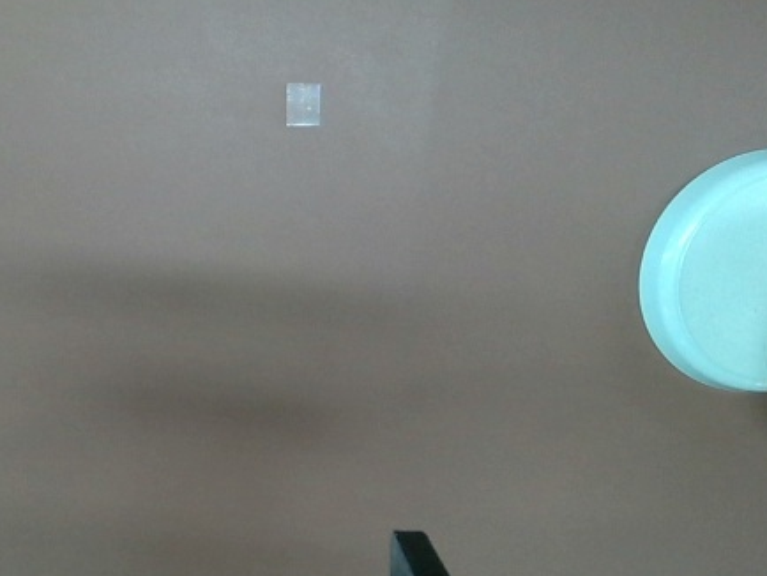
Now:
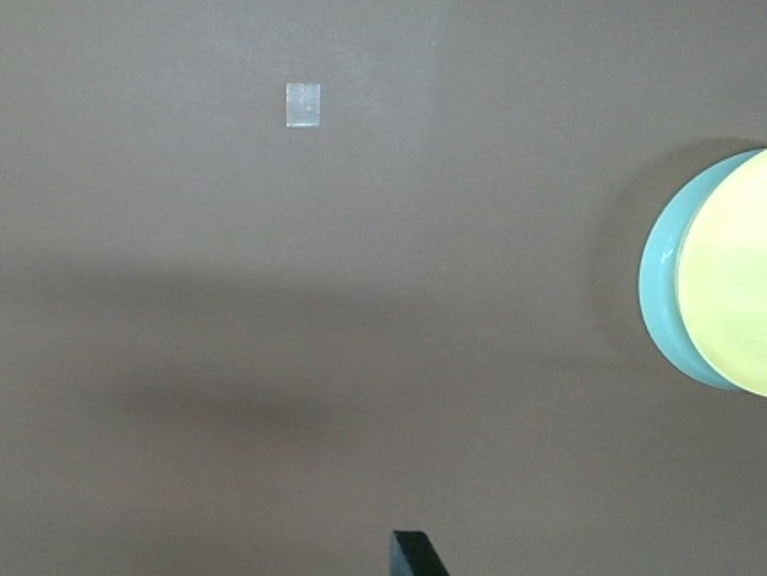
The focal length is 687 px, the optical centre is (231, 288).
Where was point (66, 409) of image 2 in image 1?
[66, 409]
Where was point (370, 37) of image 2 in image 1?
[371, 38]
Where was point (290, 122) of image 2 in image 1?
[291, 122]
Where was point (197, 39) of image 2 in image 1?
[197, 39]
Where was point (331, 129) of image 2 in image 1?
[331, 129]
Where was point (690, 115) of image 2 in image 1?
[691, 116]
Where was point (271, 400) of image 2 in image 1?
[271, 400]
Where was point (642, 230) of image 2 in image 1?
[643, 231]
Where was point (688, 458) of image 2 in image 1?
[688, 459]
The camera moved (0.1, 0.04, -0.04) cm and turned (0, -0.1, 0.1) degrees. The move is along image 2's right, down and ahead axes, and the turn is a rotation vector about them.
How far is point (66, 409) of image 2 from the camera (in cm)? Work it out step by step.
Match in image 1: (66, 409)
Lens distortion: small
With the camera's turn undone = (66, 409) rotated by (0, 0.1, -0.1) degrees = (67, 409)
Parallax in x = 67 - 66 = 1 px, too small to triangulate
Depth by eye ≈ 53.4 cm
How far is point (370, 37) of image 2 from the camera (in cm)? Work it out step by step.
Match in image 1: (371, 38)
Lens distortion: small
With the camera's turn undone = (371, 38) rotated by (0, 0.1, -0.1) degrees = (372, 38)
Parallax in x = 372 - 370 = 2 px, too small to triangulate
Depth by eye ≈ 47.6 cm
